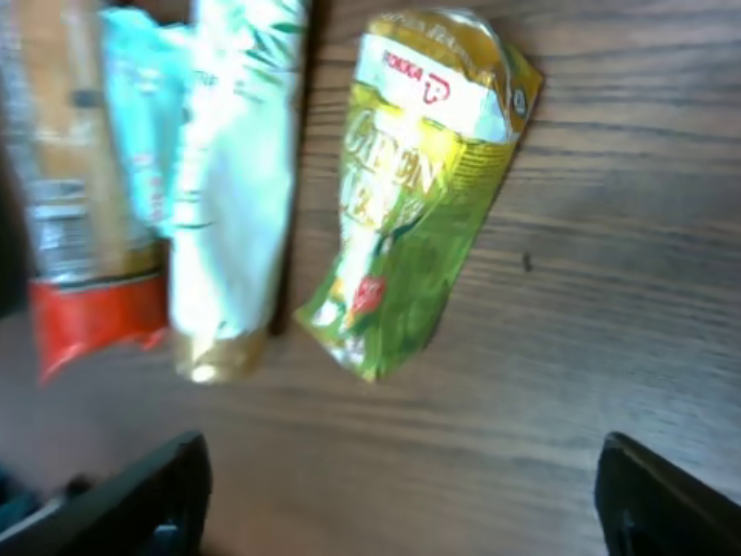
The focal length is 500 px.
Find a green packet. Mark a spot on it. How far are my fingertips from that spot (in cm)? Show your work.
Where the fingertips would meet: at (400, 459), depth ≈ 9.5 cm
Green packet: at (414, 184), depth ≈ 17.1 cm
Forward = object depth - fingertip depth = 17.1 - 9.5 = 7.6 cm
Right of the fingertips ≈ 0.5 cm
Down from the fingertips ≈ -6.6 cm
Straight-line distance = sqrt(forward^2 + right^2 + down^2) = sqrt(7.6^2 + 0.5^2 + (-6.6)^2) = 10.1 cm
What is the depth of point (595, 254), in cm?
18.7
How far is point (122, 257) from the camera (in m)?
0.302
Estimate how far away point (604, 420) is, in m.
0.203
